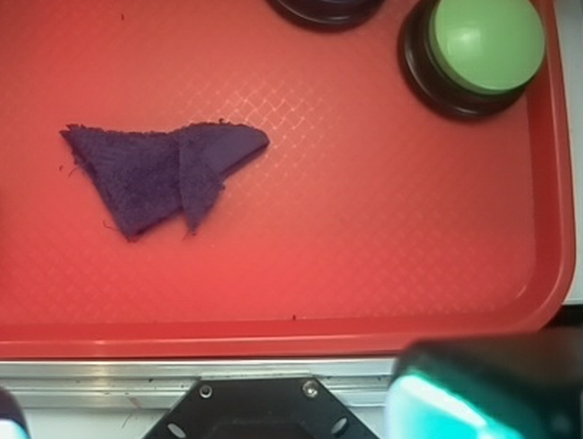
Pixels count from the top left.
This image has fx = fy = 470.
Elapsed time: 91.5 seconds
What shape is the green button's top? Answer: Round and domed
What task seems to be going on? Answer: The robot seems to be folding or handling a small purple cloth on a red tray.
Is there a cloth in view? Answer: Yes, there is.
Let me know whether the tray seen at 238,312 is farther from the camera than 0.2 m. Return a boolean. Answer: True
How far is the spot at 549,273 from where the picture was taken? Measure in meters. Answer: Approx. 0.314 m.
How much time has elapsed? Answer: 91.5 seconds
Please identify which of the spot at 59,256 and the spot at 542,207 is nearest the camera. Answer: The spot at 59,256.
